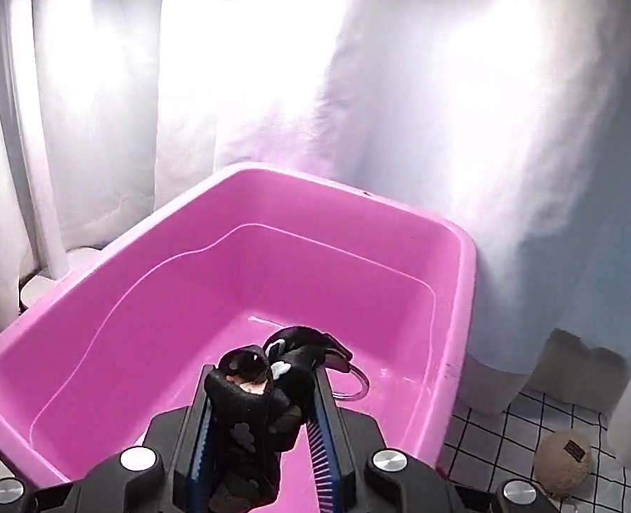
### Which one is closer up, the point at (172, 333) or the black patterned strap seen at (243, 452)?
the black patterned strap seen at (243, 452)

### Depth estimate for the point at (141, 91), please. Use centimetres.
49.6 cm

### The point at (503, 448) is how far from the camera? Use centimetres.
41.0 cm

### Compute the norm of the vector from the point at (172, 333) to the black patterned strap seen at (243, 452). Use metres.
0.317 m

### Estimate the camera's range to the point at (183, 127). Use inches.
18.5 in

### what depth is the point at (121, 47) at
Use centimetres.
44.9 cm

